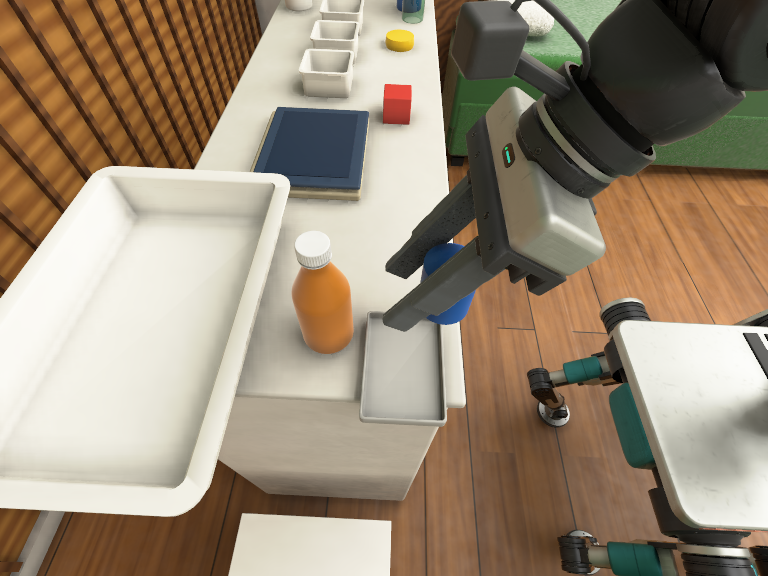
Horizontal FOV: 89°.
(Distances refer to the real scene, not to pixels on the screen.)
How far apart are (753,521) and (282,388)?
0.72 meters

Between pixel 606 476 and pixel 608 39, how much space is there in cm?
132.7

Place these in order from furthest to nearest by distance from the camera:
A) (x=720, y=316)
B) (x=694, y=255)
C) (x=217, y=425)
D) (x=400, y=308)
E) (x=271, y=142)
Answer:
1. (x=694, y=255)
2. (x=720, y=316)
3. (x=271, y=142)
4. (x=217, y=425)
5. (x=400, y=308)

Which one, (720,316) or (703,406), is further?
(720,316)

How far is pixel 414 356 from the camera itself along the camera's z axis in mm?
451

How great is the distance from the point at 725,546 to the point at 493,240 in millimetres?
758

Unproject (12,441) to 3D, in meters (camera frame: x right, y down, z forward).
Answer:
(-0.363, 0.150, 0.382)

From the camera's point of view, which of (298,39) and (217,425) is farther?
(298,39)

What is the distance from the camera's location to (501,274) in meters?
1.61

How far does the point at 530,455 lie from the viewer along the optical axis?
1201mm

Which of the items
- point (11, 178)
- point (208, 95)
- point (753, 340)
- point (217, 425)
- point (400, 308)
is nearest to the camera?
point (400, 308)

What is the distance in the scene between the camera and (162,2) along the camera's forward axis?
4.707ft

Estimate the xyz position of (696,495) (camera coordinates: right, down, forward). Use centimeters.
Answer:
(47.8, 31.7, 59.8)

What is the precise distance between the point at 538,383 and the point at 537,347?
13.89 inches

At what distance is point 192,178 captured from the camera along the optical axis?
1.709ft

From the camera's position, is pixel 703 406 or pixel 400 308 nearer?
pixel 400 308

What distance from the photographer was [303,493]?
1080 millimetres

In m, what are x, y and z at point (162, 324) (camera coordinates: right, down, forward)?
(-0.262, 0.043, 0.462)

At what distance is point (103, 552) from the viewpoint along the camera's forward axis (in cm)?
103.3

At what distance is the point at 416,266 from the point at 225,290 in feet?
0.88

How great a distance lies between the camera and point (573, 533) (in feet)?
3.50

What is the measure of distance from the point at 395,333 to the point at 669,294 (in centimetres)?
158.2

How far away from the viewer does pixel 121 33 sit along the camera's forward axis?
4.082 feet
